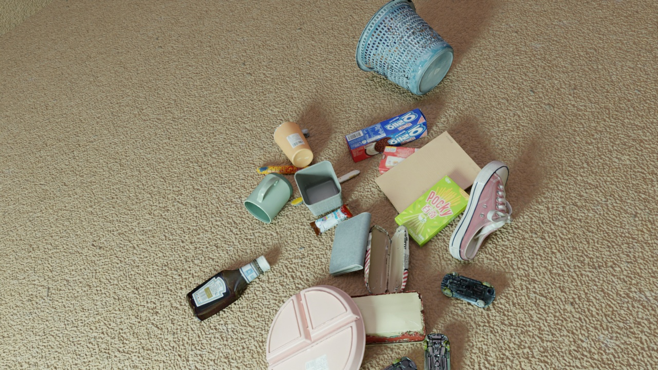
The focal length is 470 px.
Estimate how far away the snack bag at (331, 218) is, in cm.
111.6
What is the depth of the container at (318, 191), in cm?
110.9
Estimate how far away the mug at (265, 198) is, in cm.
115.2
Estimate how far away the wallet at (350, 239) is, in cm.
103.9
